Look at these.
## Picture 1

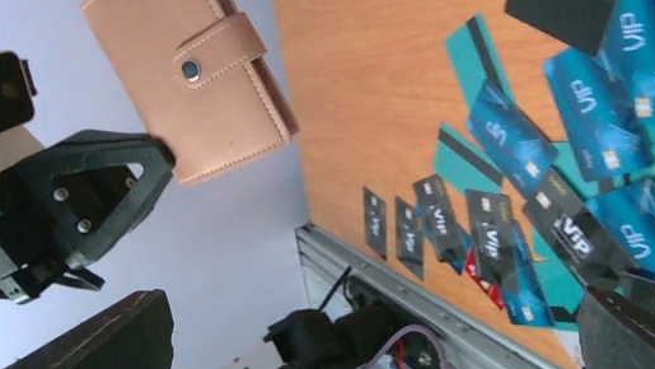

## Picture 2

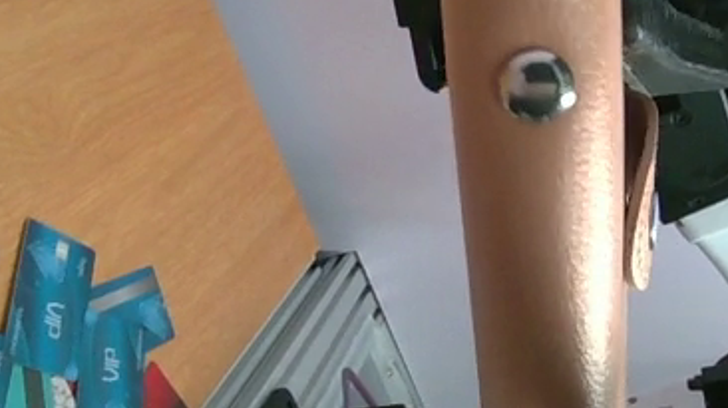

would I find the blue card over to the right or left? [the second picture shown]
left

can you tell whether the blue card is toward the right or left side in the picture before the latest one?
right

